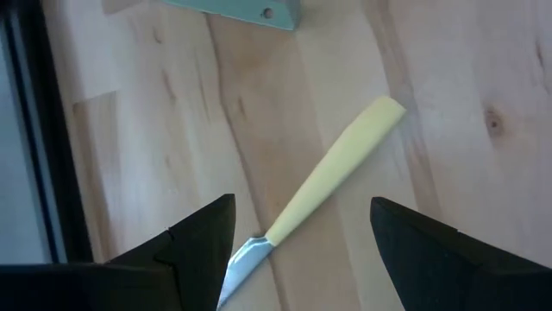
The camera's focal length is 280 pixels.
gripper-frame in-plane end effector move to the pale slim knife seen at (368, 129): right 3.9 cm, then up 1.8 cm
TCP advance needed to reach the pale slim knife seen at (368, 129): 5.1 cm
